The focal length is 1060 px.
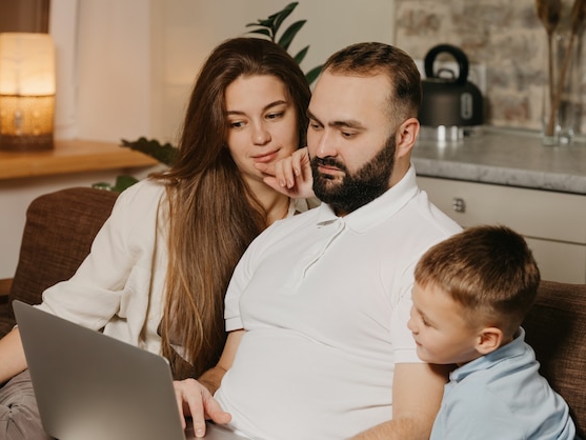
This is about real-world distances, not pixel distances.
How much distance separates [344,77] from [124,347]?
574mm

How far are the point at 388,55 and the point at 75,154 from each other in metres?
2.32

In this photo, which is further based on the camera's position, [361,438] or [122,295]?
[122,295]

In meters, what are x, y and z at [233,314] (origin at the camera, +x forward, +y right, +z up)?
(2.04, -0.12, -0.18)

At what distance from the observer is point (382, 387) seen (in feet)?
5.57

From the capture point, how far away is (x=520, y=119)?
3782 mm

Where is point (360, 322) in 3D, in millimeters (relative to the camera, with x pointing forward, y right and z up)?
(1680, 107, -163)

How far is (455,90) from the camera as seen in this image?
11.9ft

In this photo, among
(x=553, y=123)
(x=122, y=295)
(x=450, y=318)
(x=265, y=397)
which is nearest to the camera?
(x=450, y=318)

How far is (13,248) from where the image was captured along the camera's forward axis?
3.89 meters

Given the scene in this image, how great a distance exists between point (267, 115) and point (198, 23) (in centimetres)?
221

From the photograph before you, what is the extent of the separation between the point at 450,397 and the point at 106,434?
57 cm

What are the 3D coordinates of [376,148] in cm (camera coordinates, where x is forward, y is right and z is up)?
(173, 14, 12)

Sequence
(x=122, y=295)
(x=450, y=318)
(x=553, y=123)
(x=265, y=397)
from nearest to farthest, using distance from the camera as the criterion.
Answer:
(x=450, y=318) → (x=265, y=397) → (x=122, y=295) → (x=553, y=123)

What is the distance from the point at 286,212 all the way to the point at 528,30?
1765 millimetres

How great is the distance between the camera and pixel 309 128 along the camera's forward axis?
5.97ft

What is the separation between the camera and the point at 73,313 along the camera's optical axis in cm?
221

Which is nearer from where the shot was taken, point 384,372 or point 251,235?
point 384,372

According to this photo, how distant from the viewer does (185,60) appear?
4285 millimetres

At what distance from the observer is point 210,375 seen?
6.72 ft

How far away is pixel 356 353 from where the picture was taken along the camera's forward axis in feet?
5.57

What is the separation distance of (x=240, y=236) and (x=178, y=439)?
0.70 metres

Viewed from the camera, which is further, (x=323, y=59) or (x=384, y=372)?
(x=323, y=59)
